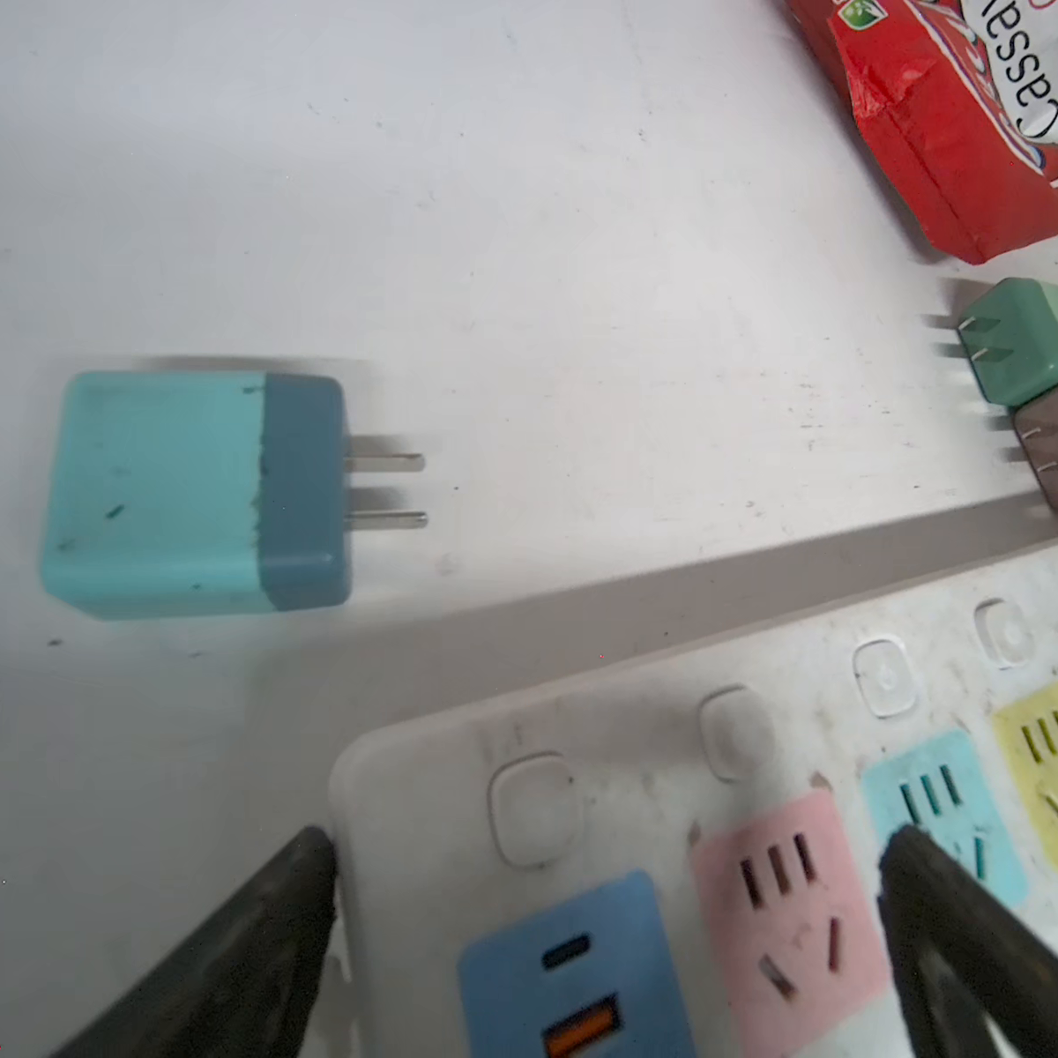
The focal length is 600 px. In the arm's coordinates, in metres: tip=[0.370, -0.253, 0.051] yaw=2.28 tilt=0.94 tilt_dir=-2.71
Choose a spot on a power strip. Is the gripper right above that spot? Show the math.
Power strip: at (607, 839)
Going straight down, the gripper lands at: (594, 857)
Offset right in the image ≈ 0.002 m
Offset up in the image ≈ 0.002 m
Image right, in the arm's axes = (cos(yaw), sin(yaw)) = (cos(2.28), sin(2.28)) = (-0.651, 0.759)
Image up, in the arm's axes = (-sin(yaw), cos(yaw)) = (-0.759, -0.651)
Move = offset right · image right + offset up · image up = 0.002 · (-0.651, 0.759) + 0.002 · (-0.759, -0.651) = (-0.003, 0.000) m
Goal = tip + move = (0.370, -0.253) + (-0.003, 0.000) = (0.367, -0.253) m
Distance to move = √((-0.003)² + 0.000²) = 0.003 m
Lined up (within 0.02 m)? 0.003 < 0.02, so yes
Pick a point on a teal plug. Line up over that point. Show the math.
Teal plug: at (1031, 332)
Going straight down, the gripper lands at: (594, 857)
Offset right in the image ≈ 0.173 m
Offset up in the image ≈ 0.155 m
Image right, in the arm's axes = (cos(yaw), sin(yaw)) = (cos(2.28), sin(2.28)) = (-0.651, 0.759)
Image up, in the arm's axes = (-sin(yaw), cos(yaw)) = (-0.759, -0.651)
Move = offset right · image right + offset up · image up = 0.173 · (-0.651, 0.759) + 0.155 · (-0.759, -0.651) = (-0.230, 0.030) m
Goal = tip + move = (0.370, -0.253) + (-0.230, 0.030) = (0.140, -0.223) m
Distance to move = √((-0.230)² + 0.030²) = 0.232 m
Lined up already (within 0.02 m)? 0.232 ≥ 0.02, so no
